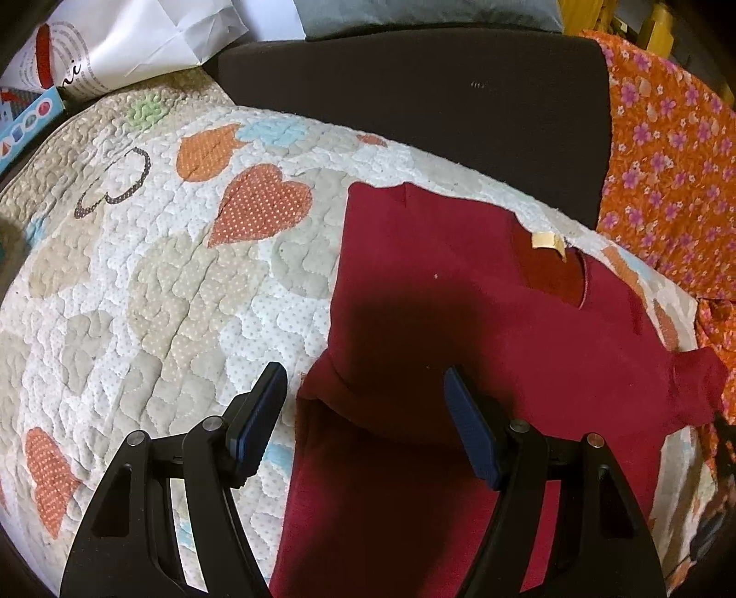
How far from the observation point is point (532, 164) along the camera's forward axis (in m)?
0.294

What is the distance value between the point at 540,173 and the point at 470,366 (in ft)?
0.995

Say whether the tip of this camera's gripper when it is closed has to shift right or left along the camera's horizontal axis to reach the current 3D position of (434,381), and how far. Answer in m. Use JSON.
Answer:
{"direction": "right", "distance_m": 0.040}

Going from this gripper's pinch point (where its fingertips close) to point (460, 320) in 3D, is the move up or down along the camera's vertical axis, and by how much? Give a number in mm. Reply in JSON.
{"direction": "up", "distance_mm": 23}

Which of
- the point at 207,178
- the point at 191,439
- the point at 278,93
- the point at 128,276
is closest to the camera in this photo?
the point at 191,439

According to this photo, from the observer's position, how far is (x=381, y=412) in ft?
0.476

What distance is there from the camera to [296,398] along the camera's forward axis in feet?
0.525

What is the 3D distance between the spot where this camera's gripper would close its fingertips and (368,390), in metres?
0.023

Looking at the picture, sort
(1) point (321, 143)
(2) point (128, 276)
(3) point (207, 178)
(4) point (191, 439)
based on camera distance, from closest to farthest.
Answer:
(4) point (191, 439) < (2) point (128, 276) < (3) point (207, 178) < (1) point (321, 143)

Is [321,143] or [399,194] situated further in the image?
[321,143]

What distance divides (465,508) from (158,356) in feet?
0.709

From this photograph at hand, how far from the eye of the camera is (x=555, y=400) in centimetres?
16.5

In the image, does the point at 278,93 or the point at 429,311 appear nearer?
the point at 429,311

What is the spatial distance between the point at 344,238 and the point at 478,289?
0.323 feet

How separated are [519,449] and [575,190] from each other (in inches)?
15.61

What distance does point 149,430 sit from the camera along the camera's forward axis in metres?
0.128

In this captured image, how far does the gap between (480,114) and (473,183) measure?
0.100 m

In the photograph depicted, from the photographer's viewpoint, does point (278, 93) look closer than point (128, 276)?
No

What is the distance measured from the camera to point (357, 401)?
14.7cm

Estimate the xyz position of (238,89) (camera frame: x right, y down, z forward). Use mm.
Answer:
(-197, -331, 318)

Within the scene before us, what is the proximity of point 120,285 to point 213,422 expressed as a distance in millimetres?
181

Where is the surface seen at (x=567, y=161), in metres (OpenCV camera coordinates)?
(0.268, -0.185, 0.269)

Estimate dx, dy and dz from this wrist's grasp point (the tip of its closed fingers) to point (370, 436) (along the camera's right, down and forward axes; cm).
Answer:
(0.4, 4.0, 1.5)

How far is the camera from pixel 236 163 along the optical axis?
23.7 centimetres

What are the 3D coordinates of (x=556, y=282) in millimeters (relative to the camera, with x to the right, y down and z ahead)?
(178, -18, 219)

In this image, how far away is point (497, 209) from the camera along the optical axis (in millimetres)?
237

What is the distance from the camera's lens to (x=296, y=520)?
0.118 metres
